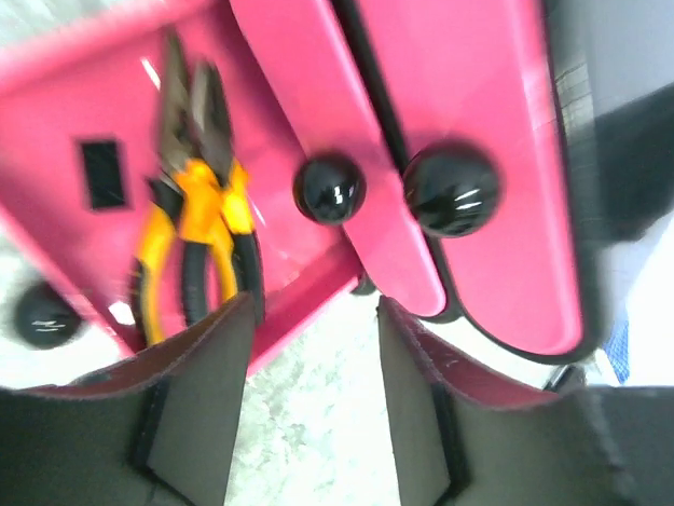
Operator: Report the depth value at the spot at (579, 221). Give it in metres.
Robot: about 0.13 m
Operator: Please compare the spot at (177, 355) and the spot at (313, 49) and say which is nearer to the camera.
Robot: the spot at (177, 355)
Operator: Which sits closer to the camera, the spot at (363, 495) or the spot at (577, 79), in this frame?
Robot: the spot at (577, 79)
